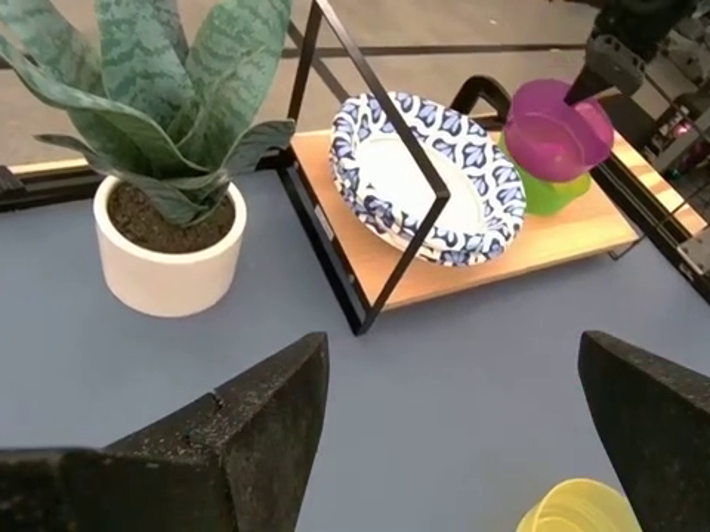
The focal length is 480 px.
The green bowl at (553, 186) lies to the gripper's right.
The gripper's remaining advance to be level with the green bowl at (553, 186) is 42.4 cm.
